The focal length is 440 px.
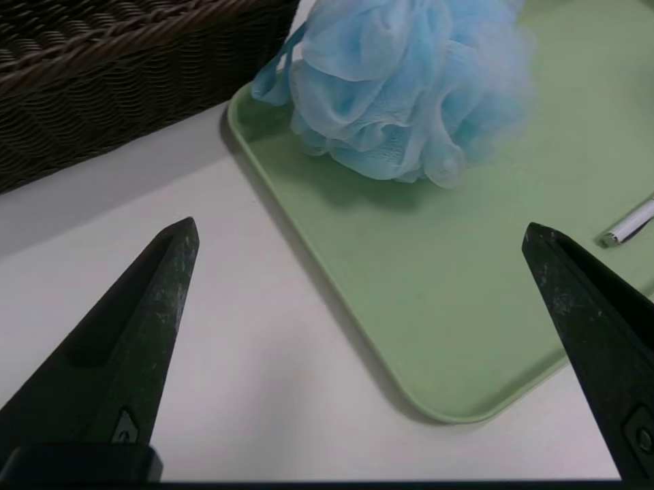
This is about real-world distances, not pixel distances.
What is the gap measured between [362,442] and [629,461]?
6.19 inches

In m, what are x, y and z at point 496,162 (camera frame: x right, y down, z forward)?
(0.117, -0.056, 0.302)

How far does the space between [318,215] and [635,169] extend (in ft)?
0.72

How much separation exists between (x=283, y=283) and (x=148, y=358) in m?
0.17

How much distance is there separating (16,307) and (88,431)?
240mm

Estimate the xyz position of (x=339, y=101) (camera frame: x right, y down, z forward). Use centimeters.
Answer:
(0.7, -7.7, 23.4)

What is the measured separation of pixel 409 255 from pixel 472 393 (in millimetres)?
86

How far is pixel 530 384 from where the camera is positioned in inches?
9.04

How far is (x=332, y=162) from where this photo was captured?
30.0 cm

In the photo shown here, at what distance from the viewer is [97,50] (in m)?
0.21

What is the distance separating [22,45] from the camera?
0.34m

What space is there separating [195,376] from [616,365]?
0.669 ft

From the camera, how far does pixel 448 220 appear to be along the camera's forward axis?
280 mm

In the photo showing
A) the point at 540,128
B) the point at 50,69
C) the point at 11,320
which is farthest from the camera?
the point at 540,128

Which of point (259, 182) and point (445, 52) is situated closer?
point (445, 52)

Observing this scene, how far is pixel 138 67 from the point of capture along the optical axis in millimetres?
245

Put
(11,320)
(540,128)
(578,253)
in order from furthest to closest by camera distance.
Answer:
(540,128) → (11,320) → (578,253)

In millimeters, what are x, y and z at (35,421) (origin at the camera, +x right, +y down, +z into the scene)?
(-43, 26, 64)

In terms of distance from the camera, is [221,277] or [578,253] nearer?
[578,253]

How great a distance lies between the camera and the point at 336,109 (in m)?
0.24

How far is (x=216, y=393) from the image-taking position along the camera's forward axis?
232mm

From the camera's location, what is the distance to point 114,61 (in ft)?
0.75
